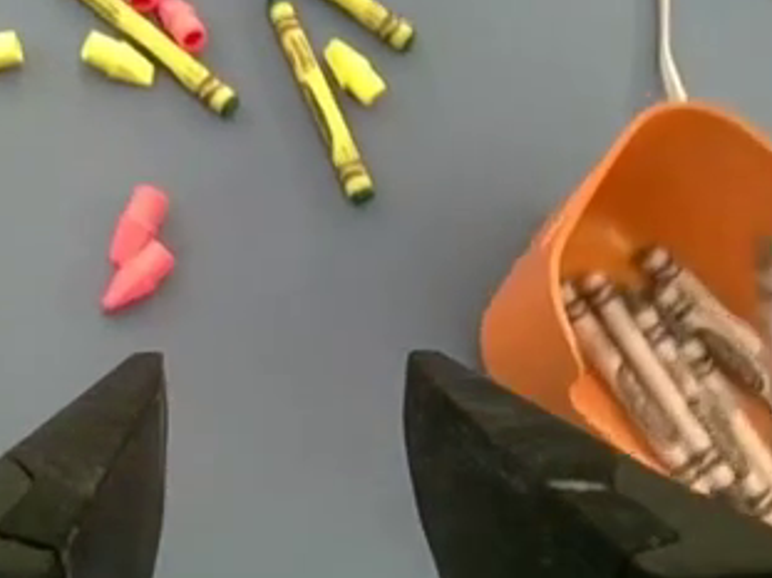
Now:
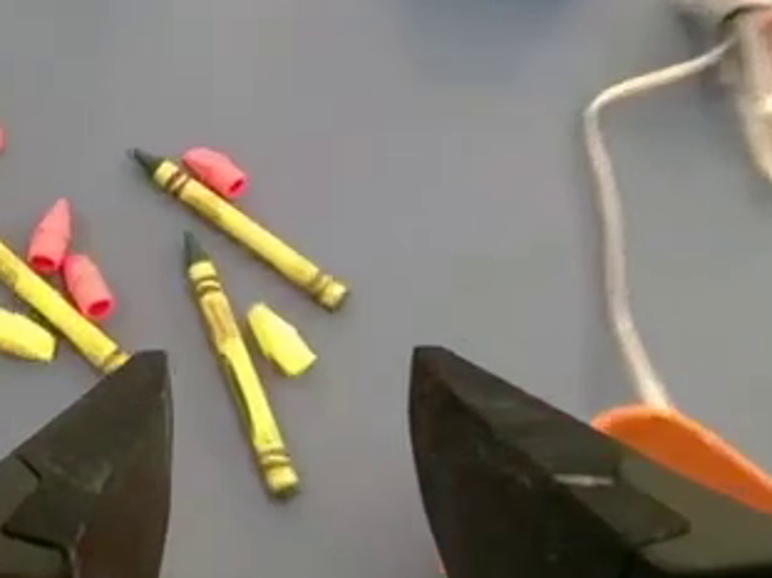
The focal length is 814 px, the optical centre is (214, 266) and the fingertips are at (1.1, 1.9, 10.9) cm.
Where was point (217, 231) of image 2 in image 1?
out of view
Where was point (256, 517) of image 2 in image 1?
[334, 216]
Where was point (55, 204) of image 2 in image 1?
out of view
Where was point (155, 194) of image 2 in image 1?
out of view
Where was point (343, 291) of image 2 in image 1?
[410, 33]
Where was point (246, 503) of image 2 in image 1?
[328, 204]
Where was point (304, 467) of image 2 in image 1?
[379, 176]
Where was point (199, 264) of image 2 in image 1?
[280, 5]
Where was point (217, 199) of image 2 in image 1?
out of view
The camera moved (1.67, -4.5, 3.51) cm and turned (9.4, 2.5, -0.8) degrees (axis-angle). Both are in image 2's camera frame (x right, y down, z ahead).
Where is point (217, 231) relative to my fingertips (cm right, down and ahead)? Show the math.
Same point in image 1: out of view, so can't triangulate
Estimated depth ≈ 28.7 cm
Right of the camera = (x − centre x) × depth / focal length = (217 − 214) × 28.7 / 814 = 0.1 cm
Down from the camera = (y − centre y) × depth / focal length = (231 − 266) × 28.7 / 814 = -1.2 cm
From the fingertips = (right, down, depth) − fingertips = (0.1, -1.2, 28.7) − (1.1, 1.9, 10.9) = (-1.0, -3.1, 17.8) cm
Would the fingertips close on that exact spot? no
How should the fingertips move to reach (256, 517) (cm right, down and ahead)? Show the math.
Same point in image 1: (334, 216)
Lens distortion: small
Corrected for the turn = (334, 216) rotated by (-9.4, -2.5, 0.8) degrees = (298, 351)
Parallax in y = 351 − 517 = -166 px
Pixels from centre = 351 − 266 = 85 px
Depth = (focal length × move down − pixels from centre × move ahead) / parallax = (814 × (-4.5) − 85 × 3.51) / (-166) = (-3663 − 298.35) / (-166) = -3961.35 / (-166) = 23.9 cm
Right of the camera = (x − centre x) × depth / focal length = (256 − 214) × 23.9 / 814 = 1.2 cm
Down from the camera = (y − centre y) × depth / focal length = (517 − 266) × 23.9 / 814 = 7.4 cm
From the fingertips = (right, down, depth) − fingertips = (1.2, 7.4, 23.9) − (1.1, 1.9, 10.9) = (0.1, 5.5, 13.0) cm
Would the fingertips close on that exact spot? no
